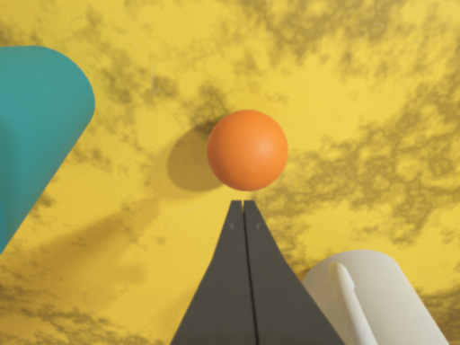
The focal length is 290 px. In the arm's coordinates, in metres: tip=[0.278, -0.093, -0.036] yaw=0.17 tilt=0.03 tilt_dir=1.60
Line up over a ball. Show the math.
Ball: at (247, 150)
Going straight down, the gripper lands at: (240, 184)
Error right in the image ≈ 0.002 m
Error up in the image ≈ 0.017 m
Image right, in the arm's axes = (cos(yaw), sin(yaw)) = (cos(0.17), sin(0.17)) = (0.986, 0.169)
Image up, in the arm's axes = (-sin(yaw), cos(yaw)) = (-0.169, 0.986)
Move = error right * image right + error up * image up = 0.002 * (0.986, 0.169) + 0.017 * (-0.169, 0.986) = (-0.001, 0.017) m
New position = tip + move = (0.278, -0.093) + (-0.001, 0.017) = (0.277, -0.076) m
Length of the move = sqrt((-0.001)^2 + 0.017^2) = 0.017 m
Lined up before the move (within 0.02 m)? 0.017 < 0.02, so yes
